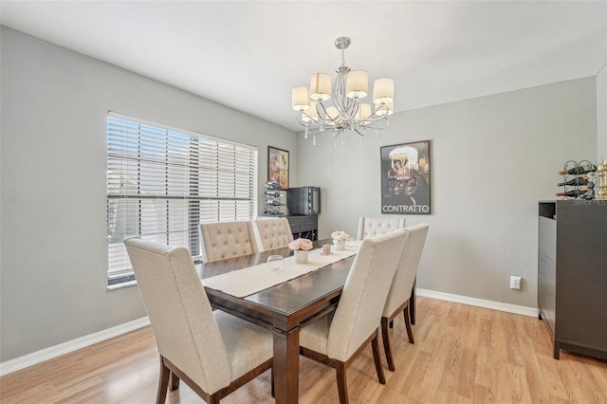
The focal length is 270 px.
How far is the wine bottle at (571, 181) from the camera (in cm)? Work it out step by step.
Opposite edges: (557, 183), (588, 180)
Physical span ~ 26.2 cm
Span in pixels = sqrt((588 - 557)**2 + (183 - 180)**2) = 31 px
Distance = focal length * physical span / span in pixels = 270 * 26.2 / 31 = 228.2 cm
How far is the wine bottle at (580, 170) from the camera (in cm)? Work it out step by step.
Opposite edges: (560, 171), (596, 169)
Physical span ~ 30.6 cm
Span in pixels = sqrt((596 - 560)**2 + (171 - 169)**2) = 36 px
Distance = focal length * physical span / span in pixels = 270 * 30.6 / 36 = 229.5 cm
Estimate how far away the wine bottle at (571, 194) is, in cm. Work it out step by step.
Opposite edges: (555, 193), (586, 193)
Physical span ~ 25.5 cm
Span in pixels = 586 - 555 = 31 px
Distance = focal length * physical span / span in pixels = 270 * 25.5 / 31 = 222.1 cm
